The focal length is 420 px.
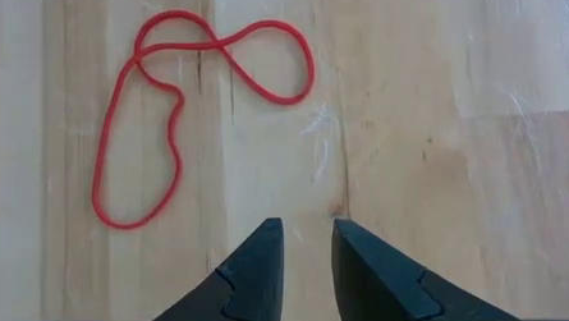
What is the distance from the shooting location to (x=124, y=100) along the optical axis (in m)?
0.16

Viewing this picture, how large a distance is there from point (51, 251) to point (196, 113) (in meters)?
0.07

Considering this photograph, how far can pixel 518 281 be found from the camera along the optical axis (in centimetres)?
14.7

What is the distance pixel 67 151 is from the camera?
157 millimetres

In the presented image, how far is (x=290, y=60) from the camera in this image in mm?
164

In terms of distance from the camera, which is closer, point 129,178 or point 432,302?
point 432,302

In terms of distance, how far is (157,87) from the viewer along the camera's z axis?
0.532 ft

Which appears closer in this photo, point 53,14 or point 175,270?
point 175,270

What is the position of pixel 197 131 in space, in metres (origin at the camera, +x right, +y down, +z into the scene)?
(-0.033, -0.011, 0.159)

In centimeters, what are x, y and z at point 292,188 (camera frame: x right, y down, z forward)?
(0.3, 1.0, 15.4)

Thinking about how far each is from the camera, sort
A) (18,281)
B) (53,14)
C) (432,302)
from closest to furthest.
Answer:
1. (432,302)
2. (18,281)
3. (53,14)

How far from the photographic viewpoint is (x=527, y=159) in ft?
0.51

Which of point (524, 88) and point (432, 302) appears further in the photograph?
point (524, 88)

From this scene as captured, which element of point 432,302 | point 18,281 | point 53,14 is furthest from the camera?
point 53,14

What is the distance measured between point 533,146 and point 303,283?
100 millimetres

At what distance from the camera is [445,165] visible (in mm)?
156

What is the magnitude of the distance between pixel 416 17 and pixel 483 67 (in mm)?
33

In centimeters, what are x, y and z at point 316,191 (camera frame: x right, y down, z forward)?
(1.2, 1.1, 15.4)

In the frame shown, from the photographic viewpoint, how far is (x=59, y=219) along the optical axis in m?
0.15

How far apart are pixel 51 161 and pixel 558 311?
0.629 feet

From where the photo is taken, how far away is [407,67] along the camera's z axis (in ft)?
0.54

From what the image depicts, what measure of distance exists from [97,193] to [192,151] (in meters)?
0.04

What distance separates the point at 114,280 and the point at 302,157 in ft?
0.27
